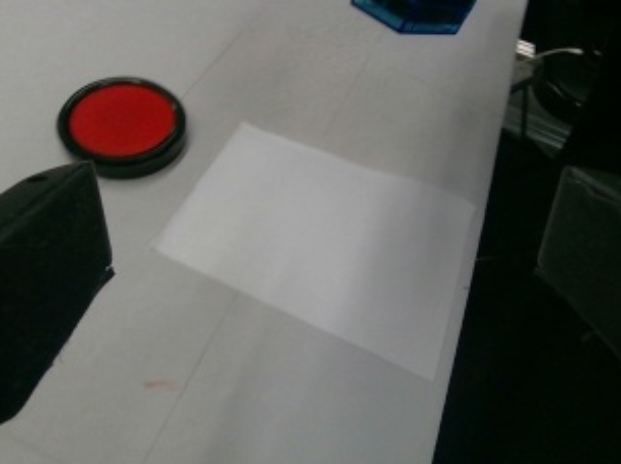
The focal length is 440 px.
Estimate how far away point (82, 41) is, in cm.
29.5
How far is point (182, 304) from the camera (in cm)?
20.7
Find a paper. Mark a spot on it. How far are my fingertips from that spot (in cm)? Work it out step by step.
Where the fingertips would meet: pixel (314, 200), depth ≈ 10.8 cm
Paper: pixel (332, 237), depth ≈ 24.1 cm
Ahead = object depth - fingertip depth = 24.1 - 10.8 = 13.3 cm
Right of the fingertips ≈ 1.6 cm
Down from the fingertips ≈ 1.4 cm
Total distance = sqrt(ahead^2 + right^2 + down^2) = sqrt(13.3^2 + 1.6^2 + 1.4^2) = 13.5 cm
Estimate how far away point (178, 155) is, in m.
0.254
